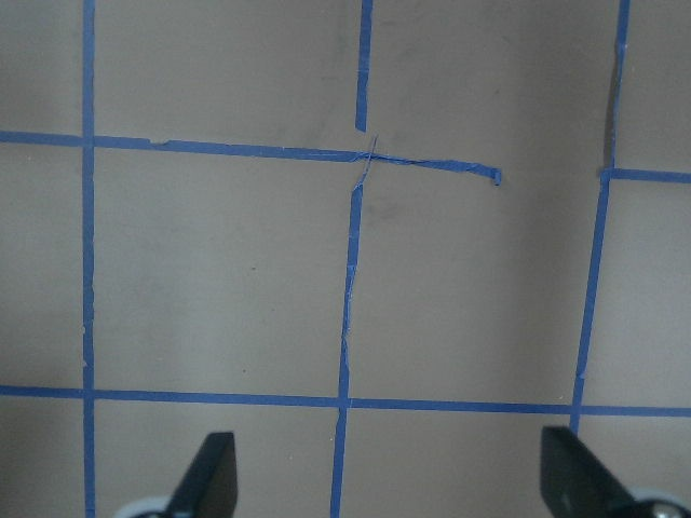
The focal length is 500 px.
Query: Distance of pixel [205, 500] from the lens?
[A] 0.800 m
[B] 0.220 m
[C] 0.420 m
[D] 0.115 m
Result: D
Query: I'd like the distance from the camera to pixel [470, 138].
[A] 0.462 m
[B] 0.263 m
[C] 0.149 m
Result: A
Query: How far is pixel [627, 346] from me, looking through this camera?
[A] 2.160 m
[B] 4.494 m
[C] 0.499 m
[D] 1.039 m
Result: C
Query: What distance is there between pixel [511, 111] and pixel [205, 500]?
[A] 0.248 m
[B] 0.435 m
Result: B
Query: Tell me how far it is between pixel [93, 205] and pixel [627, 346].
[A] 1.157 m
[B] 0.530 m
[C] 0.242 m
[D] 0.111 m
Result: B
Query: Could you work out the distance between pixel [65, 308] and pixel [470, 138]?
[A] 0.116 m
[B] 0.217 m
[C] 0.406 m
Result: C
